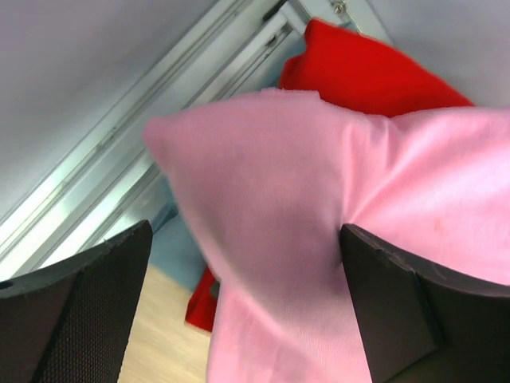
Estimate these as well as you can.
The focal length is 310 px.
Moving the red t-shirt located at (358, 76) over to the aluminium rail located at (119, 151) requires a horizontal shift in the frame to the left.
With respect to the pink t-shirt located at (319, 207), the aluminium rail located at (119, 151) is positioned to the left in the frame.
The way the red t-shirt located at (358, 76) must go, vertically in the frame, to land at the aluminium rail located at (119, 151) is down.
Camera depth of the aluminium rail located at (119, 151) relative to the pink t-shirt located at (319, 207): farther.
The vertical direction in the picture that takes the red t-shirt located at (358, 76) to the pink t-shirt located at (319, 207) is down.
